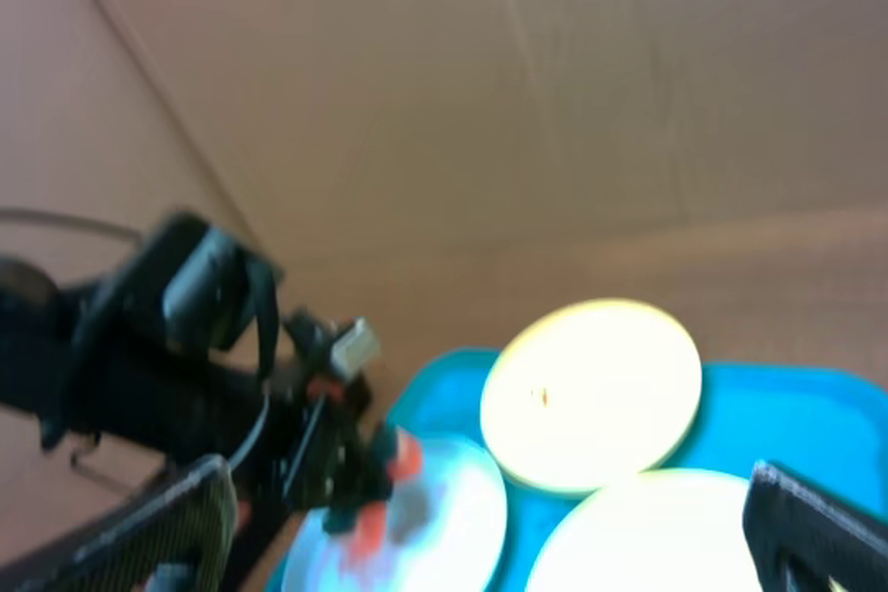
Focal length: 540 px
How wide is the plates @ (592, 393), so I know how far to open the claw? Round it. Spell it out.
Answer: seven inches
How far is the plates @ (592, 393) from where the picture was taken? Round it. Spell it out.
Answer: eighteen inches
